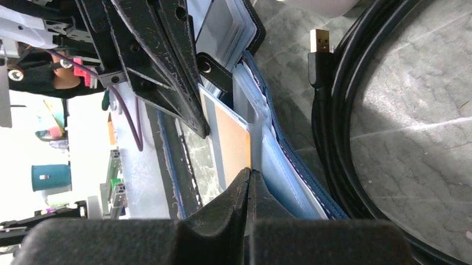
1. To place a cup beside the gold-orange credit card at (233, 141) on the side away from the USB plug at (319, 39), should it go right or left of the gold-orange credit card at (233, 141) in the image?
Left
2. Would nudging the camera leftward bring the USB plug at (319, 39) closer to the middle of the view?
No
